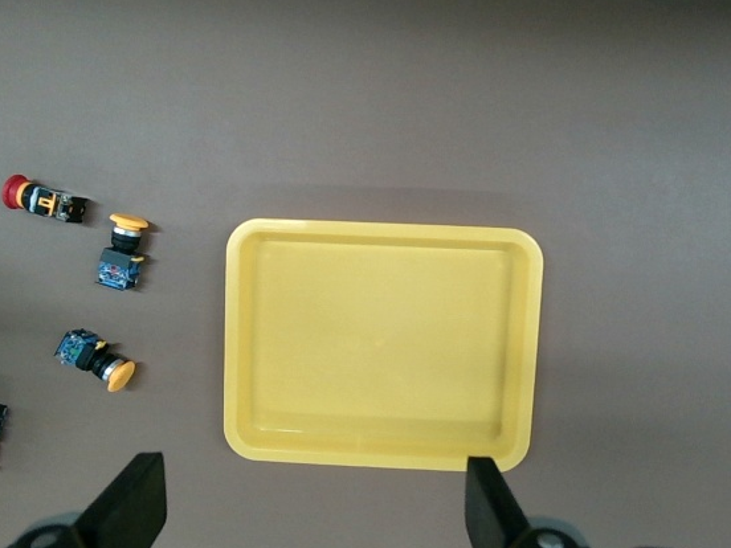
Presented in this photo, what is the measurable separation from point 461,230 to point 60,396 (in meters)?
0.497

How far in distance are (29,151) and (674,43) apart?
711 millimetres

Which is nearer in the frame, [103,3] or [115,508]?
[115,508]

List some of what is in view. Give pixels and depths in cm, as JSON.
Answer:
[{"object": "yellow tray", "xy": [379, 234], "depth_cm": 54.0}]

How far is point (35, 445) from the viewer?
1.939 feet

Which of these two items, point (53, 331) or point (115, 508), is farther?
point (53, 331)

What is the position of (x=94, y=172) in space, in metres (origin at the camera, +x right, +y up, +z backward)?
(-0.303, 0.113, -0.566)

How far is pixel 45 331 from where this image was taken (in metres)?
0.581

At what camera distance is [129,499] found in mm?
123

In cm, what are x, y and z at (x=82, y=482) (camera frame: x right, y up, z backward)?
(-33.6, -24.8, -59.3)

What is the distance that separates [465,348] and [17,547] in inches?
19.87

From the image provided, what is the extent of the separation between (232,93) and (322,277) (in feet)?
0.733

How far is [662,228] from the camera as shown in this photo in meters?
0.559

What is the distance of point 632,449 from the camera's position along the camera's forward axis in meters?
0.576

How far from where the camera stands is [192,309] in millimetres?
576

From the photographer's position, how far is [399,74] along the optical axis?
55.3cm

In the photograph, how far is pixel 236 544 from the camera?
0.594m

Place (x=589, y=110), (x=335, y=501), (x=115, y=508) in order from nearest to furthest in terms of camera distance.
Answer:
(x=115, y=508) → (x=589, y=110) → (x=335, y=501)
